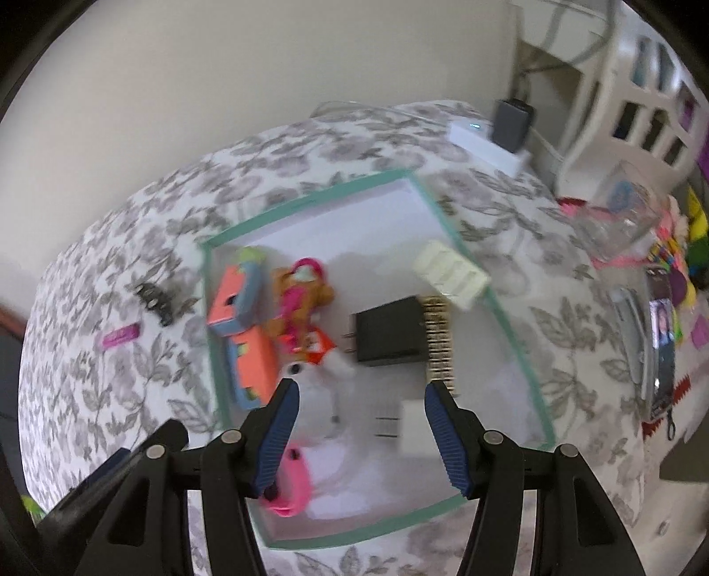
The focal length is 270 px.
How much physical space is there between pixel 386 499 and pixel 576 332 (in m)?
0.223

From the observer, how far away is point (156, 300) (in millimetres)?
238

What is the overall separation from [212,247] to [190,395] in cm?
15.3

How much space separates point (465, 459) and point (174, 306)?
308 millimetres

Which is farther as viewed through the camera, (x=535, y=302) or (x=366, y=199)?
(x=366, y=199)

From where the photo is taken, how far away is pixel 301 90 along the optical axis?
33.8 cm

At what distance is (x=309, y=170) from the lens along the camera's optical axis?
30.9cm

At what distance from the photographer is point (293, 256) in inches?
10.11

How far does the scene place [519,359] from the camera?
17.9 cm

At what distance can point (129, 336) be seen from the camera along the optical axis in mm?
240

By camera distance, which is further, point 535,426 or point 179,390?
point 179,390

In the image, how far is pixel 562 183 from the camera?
25.7 centimetres

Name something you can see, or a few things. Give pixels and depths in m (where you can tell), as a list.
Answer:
- white plug [414, 428]: 0.164 m
- green-rimmed tray [443, 224]: 0.227 m
- pink band [290, 488]
- black plug [390, 330]: 0.181 m
- doll [301, 297]: 0.182 m

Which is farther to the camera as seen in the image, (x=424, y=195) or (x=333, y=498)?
(x=424, y=195)

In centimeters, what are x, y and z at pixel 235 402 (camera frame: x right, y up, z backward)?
(-10.1, -7.3, -19.8)

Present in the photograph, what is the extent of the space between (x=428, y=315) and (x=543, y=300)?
12.1 cm

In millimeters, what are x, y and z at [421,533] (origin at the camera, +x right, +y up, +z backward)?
(47, -168, -154)

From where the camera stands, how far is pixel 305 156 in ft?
1.059
